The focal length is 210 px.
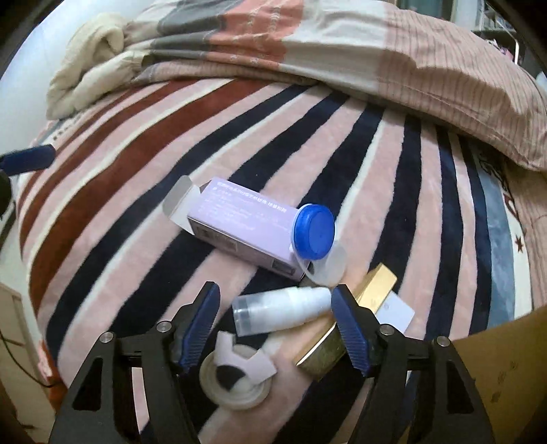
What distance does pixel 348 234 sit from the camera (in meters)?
0.16

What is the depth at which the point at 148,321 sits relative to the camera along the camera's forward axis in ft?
0.39

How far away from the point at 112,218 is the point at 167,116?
183 mm

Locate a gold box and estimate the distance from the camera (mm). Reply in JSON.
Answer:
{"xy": [324, 350], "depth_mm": 104}

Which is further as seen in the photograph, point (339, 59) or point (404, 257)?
point (339, 59)

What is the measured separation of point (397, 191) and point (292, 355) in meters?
0.18

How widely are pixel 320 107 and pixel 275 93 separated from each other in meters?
0.08

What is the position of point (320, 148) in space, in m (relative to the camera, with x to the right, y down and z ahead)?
(0.051, -0.091, 0.212)

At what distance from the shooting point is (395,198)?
0.18m

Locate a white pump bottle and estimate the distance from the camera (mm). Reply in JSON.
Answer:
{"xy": [280, 310], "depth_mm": 114}

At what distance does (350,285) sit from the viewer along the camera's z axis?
13.7 centimetres

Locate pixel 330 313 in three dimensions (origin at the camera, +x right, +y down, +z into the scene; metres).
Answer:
(0.038, 0.053, 0.128)

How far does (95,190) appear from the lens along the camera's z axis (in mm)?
179

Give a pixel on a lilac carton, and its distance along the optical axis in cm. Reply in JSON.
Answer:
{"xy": [239, 225], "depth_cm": 13.0}

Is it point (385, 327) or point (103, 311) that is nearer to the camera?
point (385, 327)

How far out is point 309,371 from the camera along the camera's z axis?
0.332ft

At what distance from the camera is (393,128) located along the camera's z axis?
255mm

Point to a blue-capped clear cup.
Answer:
(313,233)

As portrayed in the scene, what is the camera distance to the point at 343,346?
105mm

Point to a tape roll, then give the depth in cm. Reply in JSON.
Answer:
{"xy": [236, 378], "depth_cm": 10.5}

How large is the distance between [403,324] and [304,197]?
0.417ft

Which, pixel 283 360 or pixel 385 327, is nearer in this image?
pixel 385 327
